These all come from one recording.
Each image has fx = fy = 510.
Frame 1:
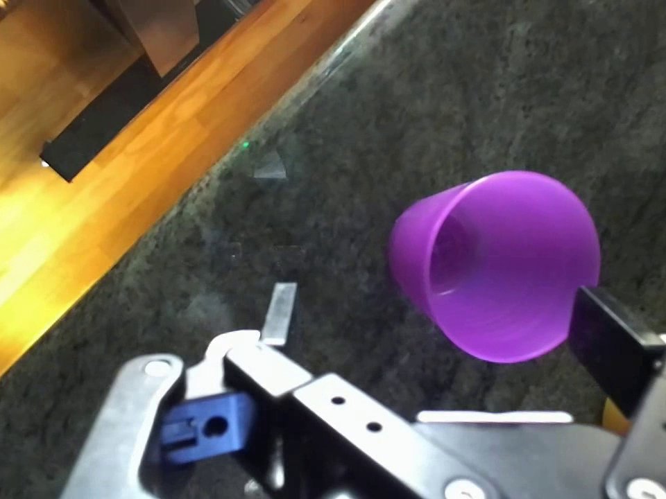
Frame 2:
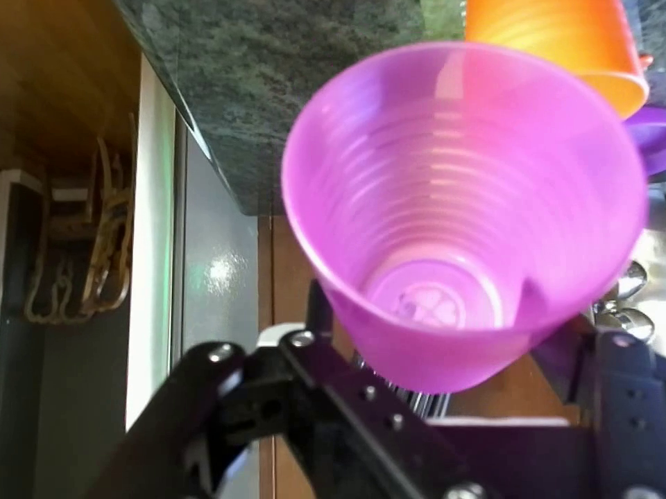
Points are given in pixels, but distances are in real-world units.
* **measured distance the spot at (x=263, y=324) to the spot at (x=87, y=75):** 195.7 cm.
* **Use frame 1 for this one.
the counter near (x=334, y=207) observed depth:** 27.1 cm.
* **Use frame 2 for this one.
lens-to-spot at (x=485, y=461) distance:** 8.6 cm.
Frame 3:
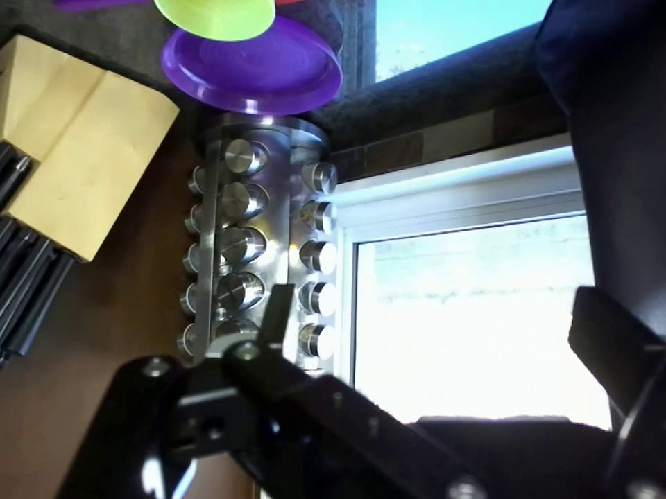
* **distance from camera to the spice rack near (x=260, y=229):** 65.6 cm.
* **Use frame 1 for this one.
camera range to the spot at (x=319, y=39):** 121.2 cm.
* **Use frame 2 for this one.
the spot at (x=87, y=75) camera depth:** 219.9 cm.
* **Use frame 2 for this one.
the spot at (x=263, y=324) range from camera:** 71.9 cm.
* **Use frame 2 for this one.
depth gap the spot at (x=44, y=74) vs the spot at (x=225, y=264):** 142.4 cm.
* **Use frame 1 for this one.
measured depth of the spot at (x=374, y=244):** 27.7 cm.
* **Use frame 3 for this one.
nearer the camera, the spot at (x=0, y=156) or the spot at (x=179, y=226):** The spot at (x=0, y=156).
